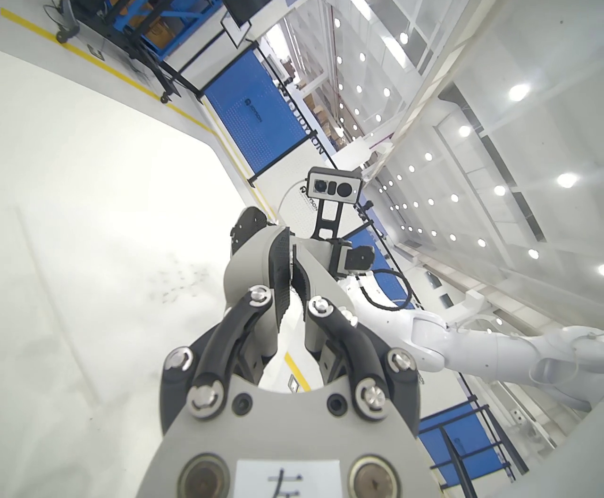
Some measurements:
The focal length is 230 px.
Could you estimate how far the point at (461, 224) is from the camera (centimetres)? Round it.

about 620 centimetres

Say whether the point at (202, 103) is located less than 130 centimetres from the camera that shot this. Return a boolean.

false

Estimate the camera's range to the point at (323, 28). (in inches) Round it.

about 244 inches

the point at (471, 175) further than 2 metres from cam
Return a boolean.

true

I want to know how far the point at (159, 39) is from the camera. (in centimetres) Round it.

about 222 centimetres

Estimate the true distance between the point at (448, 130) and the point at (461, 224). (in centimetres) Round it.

about 257 centimetres

